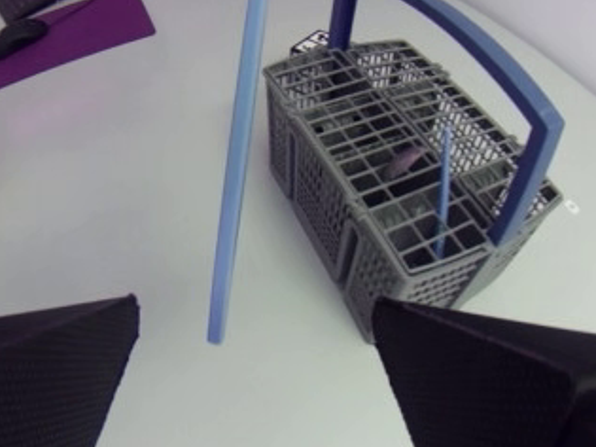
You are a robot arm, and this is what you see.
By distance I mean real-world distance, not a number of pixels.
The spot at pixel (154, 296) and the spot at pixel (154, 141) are 0.19 metres apart.
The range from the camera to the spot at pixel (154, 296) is 0.35 metres.
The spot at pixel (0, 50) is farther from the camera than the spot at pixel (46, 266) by 0.20 metres.
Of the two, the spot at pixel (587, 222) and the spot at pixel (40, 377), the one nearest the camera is the spot at pixel (40, 377).
